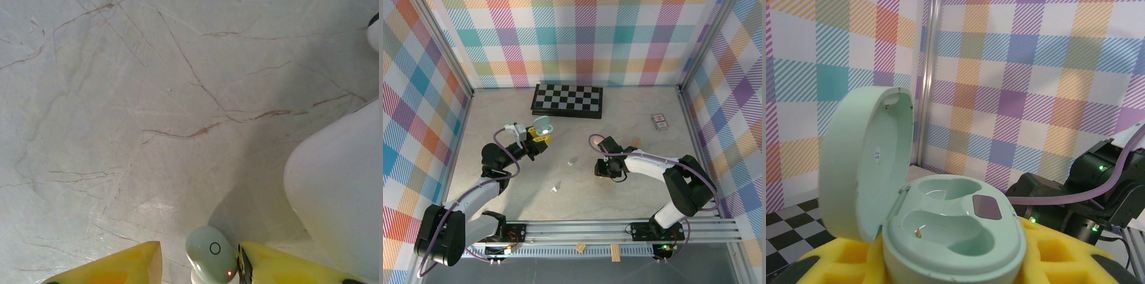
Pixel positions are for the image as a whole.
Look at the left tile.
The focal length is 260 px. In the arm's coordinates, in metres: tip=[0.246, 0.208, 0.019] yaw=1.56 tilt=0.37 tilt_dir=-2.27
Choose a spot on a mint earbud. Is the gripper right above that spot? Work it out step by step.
Mint earbud: at (211, 254)
Spot straight below the gripper: (199, 254)
Error right in the picture ≈ 0.004 m
Error up in the picture ≈ 0.001 m
Picture right, in the arm's axes = (cos(yaw), sin(yaw)) = (cos(1.56), sin(1.56)) = (0.011, 1.000)
Picture up, in the arm's axes = (-sin(yaw), cos(yaw)) = (-1.000, 0.011)
Move = error right · picture right + error up · picture up = 0.004 · (0.011, 1.000) + 0.001 · (-1.000, 0.011) = (-0.001, 0.004) m
Goal = tip + move = (0.246, 0.208) + (-0.001, 0.004) = (0.245, 0.212) m
Length of the move = √((-0.001)² + 0.004²) = 0.004 m
Lined up (within 0.02 m)? 0.004 < 0.02, so yes
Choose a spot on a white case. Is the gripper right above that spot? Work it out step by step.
White case: at (356, 197)
Spot straight below the gripper: (199, 254)
Error right in the picture ≈ 0.044 m
Error up in the picture ≈ 0.031 m
Picture right, in the arm's axes = (cos(yaw), sin(yaw)) = (cos(1.56), sin(1.56)) = (0.011, 1.000)
Picture up, in the arm's axes = (-sin(yaw), cos(yaw)) = (-1.000, 0.011)
Move = error right · picture right + error up · picture up = 0.044 · (0.011, 1.000) + 0.031 · (-1.000, 0.011) = (-0.031, 0.044) m
Goal = tip + move = (0.246, 0.208) + (-0.031, 0.044) = (0.215, 0.252) m
Length of the move = √((-0.031)² + 0.044²) = 0.054 m
Lined up (within 0.02 m)? 0.054 ≥ 0.02, so no
